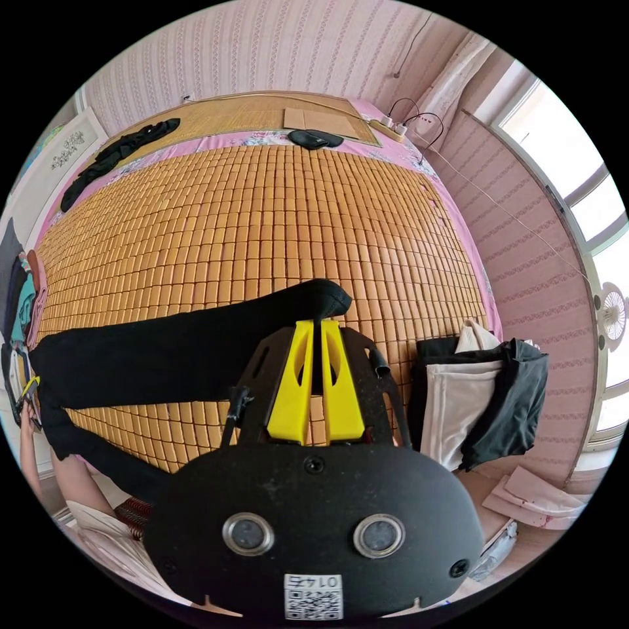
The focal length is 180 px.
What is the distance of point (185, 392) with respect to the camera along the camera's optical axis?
0.239 metres

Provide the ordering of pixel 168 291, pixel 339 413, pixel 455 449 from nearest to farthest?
pixel 339 413 → pixel 455 449 → pixel 168 291

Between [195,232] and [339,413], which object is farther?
[195,232]

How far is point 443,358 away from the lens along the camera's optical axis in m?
0.263

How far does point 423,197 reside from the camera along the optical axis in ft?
1.523

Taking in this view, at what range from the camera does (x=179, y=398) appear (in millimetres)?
238

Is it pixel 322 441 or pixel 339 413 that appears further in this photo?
pixel 322 441

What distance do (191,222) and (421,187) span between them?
2.366 ft

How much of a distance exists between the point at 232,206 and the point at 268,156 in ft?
0.770

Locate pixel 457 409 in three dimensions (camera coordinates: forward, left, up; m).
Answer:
(0.206, -0.217, -0.135)

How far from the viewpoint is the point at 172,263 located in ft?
0.960

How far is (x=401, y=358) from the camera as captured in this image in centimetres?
31.9

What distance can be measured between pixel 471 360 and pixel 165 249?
615mm

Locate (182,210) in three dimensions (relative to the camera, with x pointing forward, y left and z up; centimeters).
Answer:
(32.1, 30.5, 25.4)

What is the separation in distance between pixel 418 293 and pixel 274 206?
37.1 centimetres

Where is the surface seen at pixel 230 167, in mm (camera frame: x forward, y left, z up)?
(373, 225, 418)

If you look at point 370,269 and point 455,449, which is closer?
point 455,449

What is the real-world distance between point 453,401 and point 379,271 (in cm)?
27.3

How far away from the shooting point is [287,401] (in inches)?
2.71

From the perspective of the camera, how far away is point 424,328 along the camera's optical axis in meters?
0.342

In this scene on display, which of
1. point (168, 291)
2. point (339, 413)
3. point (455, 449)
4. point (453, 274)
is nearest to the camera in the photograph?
point (339, 413)

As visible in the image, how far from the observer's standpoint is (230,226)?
329 mm

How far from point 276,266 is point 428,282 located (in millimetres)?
342
